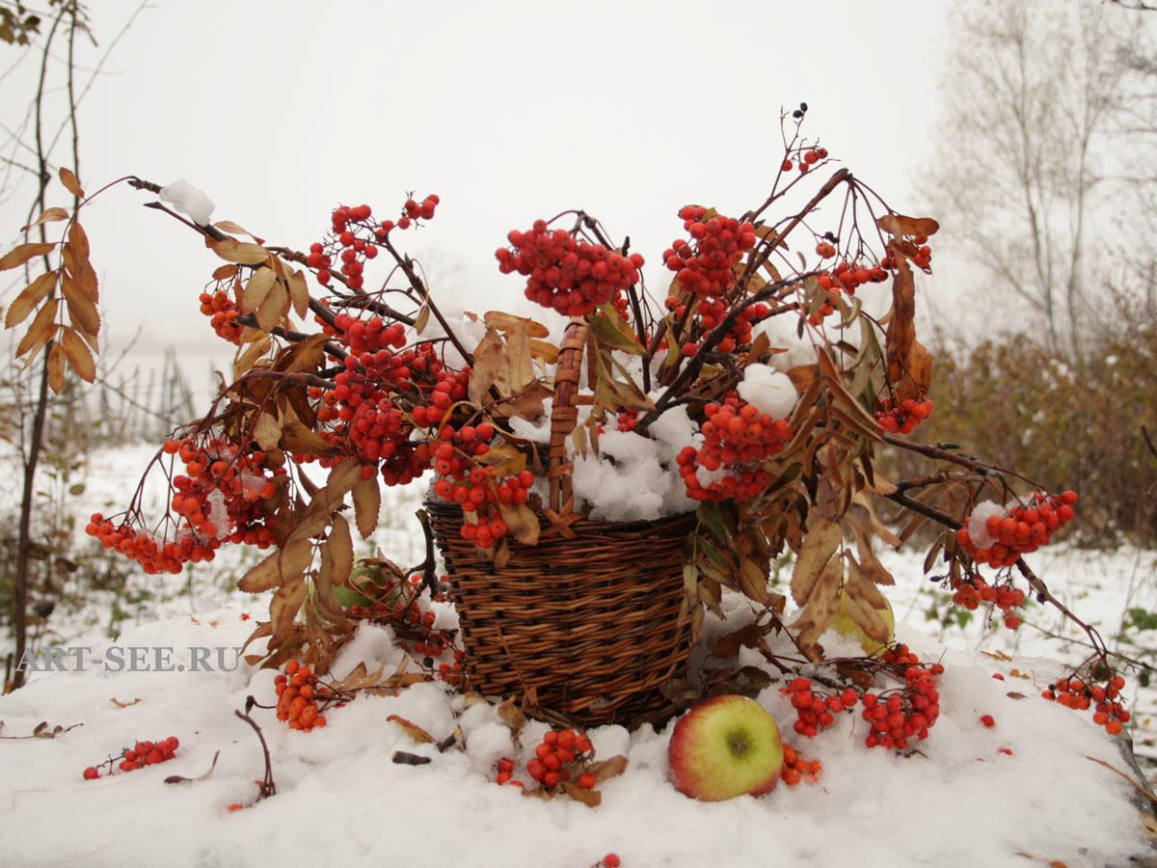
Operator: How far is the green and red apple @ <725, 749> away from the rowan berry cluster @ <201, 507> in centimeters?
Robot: about 36.1cm
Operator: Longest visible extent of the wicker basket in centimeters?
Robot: about 26.6cm
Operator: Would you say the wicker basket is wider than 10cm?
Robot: yep
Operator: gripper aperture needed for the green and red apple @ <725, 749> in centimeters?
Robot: about 7.3cm
